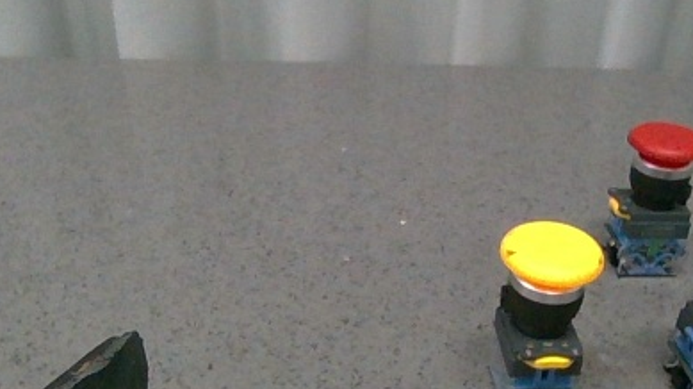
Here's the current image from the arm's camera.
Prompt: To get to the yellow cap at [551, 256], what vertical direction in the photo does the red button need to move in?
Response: Down

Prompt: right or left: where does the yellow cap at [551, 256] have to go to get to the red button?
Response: Right

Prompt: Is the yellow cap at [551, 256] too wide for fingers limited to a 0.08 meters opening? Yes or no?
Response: No

